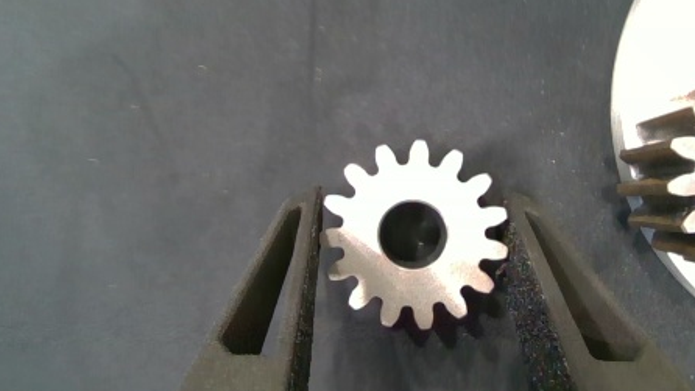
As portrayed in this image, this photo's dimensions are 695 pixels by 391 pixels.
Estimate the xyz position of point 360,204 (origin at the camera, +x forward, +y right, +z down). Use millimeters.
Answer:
(115, 3, 2)

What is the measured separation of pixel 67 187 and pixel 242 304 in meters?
0.088

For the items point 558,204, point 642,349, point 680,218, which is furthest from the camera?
point 558,204

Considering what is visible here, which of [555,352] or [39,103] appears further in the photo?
[39,103]

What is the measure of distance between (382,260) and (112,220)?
0.081m

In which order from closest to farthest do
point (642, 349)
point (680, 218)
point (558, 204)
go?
point (642, 349)
point (680, 218)
point (558, 204)

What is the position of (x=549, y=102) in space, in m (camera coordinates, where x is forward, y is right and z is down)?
(0.134, 0.054, -0.025)

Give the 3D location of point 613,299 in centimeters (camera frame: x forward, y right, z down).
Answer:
(8.5, 4.6, 1.8)

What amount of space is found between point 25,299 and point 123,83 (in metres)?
0.069

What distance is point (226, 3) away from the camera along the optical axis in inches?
5.59

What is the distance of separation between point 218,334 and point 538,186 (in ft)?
0.306

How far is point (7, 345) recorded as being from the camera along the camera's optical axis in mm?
149

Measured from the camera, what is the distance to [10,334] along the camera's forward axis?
148 mm

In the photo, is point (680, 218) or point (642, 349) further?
point (680, 218)

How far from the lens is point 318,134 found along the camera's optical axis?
0.139m

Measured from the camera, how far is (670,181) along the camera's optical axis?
10.3 cm

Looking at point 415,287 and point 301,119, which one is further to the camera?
point 301,119

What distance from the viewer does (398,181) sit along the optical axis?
4.54 inches

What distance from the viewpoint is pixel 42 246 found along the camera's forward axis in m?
0.147

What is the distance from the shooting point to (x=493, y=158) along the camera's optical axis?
0.443ft

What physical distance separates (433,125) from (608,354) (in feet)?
0.244

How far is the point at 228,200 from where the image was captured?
14.2 centimetres

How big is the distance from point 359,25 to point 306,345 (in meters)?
0.087
